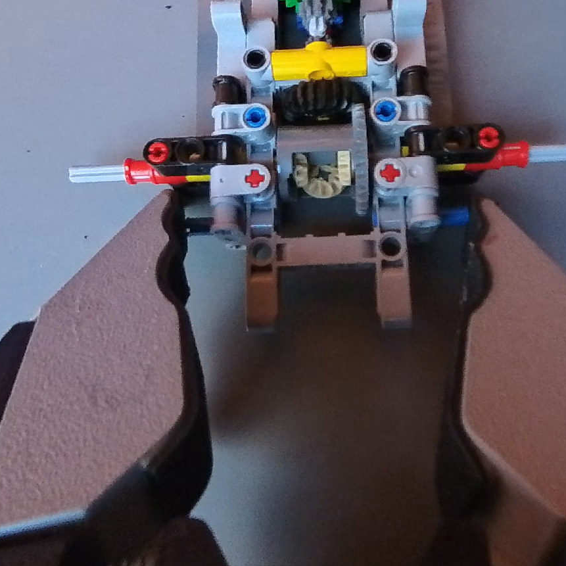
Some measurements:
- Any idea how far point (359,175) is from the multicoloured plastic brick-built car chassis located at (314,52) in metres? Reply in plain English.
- Around 0.034 m, point to point.
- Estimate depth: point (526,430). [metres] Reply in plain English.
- The depth is 0.071 m.
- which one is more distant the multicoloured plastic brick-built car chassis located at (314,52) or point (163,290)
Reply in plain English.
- It would be the multicoloured plastic brick-built car chassis located at (314,52).
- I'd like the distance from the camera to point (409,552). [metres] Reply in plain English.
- 0.136 m, roughly.
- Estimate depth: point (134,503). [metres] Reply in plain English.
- 0.069 m.
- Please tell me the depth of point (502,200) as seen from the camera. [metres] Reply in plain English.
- The depth is 0.147 m.
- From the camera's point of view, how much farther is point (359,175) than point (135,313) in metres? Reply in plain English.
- Close to 0.030 m.
